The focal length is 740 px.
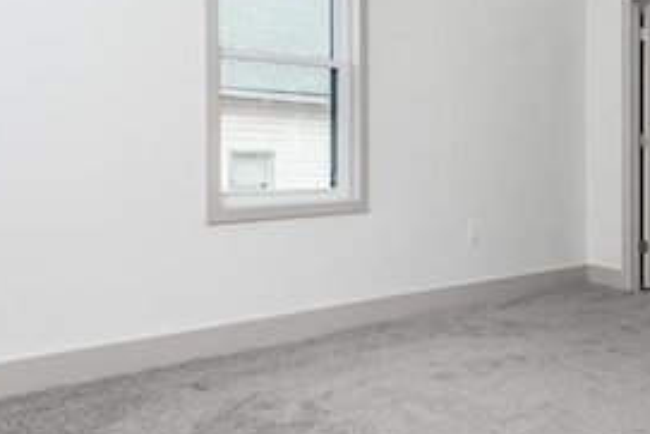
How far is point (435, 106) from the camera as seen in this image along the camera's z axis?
423 centimetres

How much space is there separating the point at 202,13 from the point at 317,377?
1650 millimetres

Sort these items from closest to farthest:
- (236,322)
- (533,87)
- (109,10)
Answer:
(109,10) < (236,322) < (533,87)

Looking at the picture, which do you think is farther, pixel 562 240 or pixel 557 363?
pixel 562 240

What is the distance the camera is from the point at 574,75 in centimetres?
505

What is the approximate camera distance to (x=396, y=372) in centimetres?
325

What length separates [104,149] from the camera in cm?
301

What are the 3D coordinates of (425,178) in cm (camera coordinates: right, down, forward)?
(57, -23, 423)

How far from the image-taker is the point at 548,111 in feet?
16.0

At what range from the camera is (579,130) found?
16.8 feet

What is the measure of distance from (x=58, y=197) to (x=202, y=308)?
84cm

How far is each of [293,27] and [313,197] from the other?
0.88 meters

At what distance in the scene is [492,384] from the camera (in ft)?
10.3

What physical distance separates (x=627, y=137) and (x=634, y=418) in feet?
8.72

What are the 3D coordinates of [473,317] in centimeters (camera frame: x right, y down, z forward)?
(82, 54, 422)

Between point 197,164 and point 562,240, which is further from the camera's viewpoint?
point 562,240

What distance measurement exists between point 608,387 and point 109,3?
2.58 m

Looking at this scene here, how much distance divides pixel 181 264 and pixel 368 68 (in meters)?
1.44

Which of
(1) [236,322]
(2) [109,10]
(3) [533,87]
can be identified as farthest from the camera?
(3) [533,87]

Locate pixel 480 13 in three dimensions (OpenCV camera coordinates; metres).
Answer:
(0.95, -1.24, 4.41)

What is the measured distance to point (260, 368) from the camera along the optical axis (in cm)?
327

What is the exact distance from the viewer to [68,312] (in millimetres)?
2988

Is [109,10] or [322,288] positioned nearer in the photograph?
[109,10]
